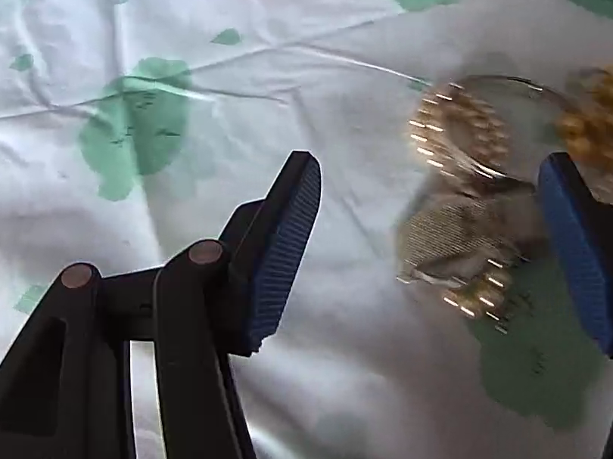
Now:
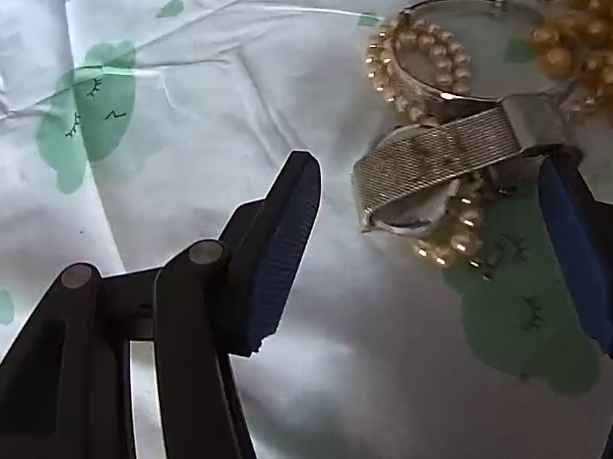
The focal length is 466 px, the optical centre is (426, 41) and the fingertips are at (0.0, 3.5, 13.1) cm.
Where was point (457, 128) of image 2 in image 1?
[495, 201]
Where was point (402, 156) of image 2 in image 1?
[445, 220]
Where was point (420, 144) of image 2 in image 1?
[462, 211]
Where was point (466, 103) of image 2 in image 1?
[505, 180]
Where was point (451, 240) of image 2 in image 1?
[477, 295]
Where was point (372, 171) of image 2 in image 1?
[416, 228]
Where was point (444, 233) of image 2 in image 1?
[471, 287]
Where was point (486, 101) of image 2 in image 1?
[524, 182]
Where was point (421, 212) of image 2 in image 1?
[453, 268]
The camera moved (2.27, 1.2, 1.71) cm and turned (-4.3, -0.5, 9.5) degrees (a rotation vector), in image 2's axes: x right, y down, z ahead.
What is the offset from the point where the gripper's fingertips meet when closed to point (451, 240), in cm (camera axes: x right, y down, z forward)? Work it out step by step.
In image 1: (477, 295)
Lens distortion: too large to triangulate
Depth by eye ≈ 11.4 cm
Right of the camera ≈ 0.7 cm
Down from the camera ≈ 5.2 cm
Offset = (right, down, depth) - fingertips = (0.7, 5.2, 11.4) - (0.0, 3.5, 13.1) = (0.7, 1.7, -1.7) cm
Is that point where the fingertips would close? maybe
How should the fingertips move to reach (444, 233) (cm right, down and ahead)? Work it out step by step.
In image 1: (471, 287)
Lens distortion: too large to triangulate
Depth by eye ≈ 11.4 cm
Right of the camera ≈ 0.5 cm
Down from the camera ≈ 5.0 cm
Offset = (right, down, depth) - fingertips = (0.5, 5.0, 11.4) - (0.0, 3.5, 13.1) = (0.5, 1.5, -1.7) cm
Is that point where the fingertips would close? maybe
